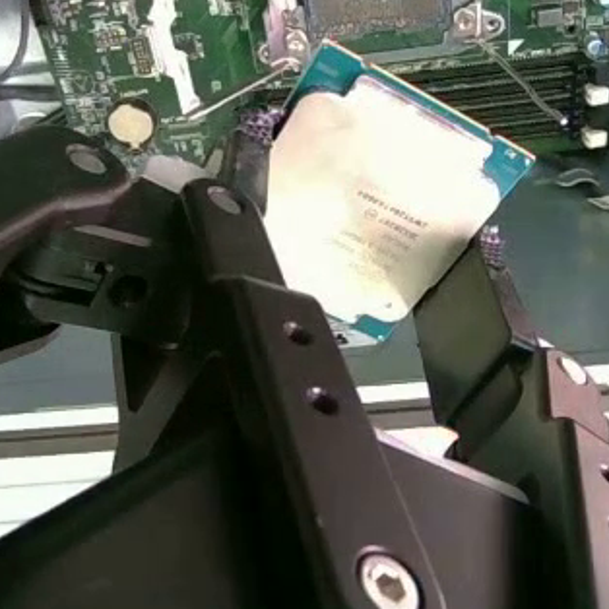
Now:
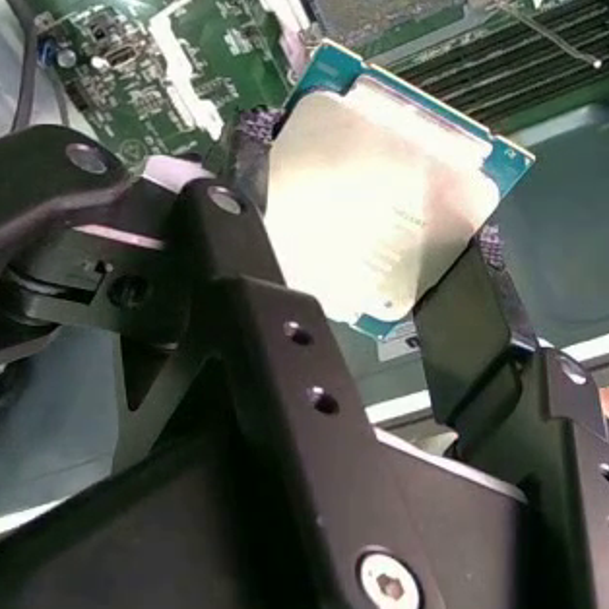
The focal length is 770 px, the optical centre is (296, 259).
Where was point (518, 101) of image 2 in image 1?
hidden
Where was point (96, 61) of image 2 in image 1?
out of view
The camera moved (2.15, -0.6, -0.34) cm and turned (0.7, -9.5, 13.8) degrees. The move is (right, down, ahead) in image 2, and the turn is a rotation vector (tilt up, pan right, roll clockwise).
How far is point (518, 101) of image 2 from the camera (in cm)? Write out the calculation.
Match in image 1: hidden, so can't triangulate
Depth by eye ≈ 33.3 cm
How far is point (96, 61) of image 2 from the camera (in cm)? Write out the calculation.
Match in image 1: out of view, so can't triangulate
Depth by eye ≈ 32.2 cm
